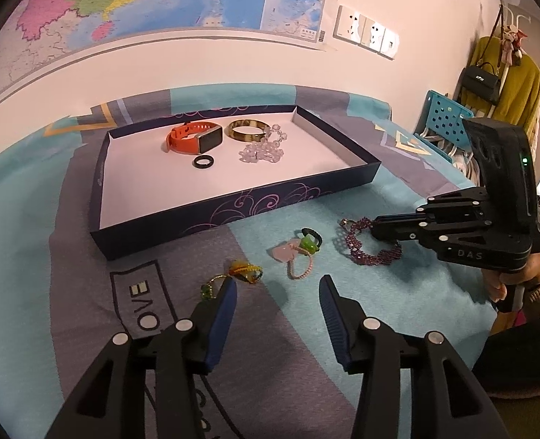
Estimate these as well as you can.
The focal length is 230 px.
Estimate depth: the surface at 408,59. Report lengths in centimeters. Approximately 48.0 centimeters
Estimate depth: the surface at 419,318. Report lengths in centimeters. Approximately 13.8 centimeters
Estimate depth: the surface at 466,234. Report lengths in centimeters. Approximately 11.9 centimeters
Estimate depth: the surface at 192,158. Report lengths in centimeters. Approximately 23.8 centimeters
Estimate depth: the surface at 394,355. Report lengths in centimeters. Approximately 5.4 centimeters
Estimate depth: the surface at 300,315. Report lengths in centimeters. Approximately 13.6 centimeters
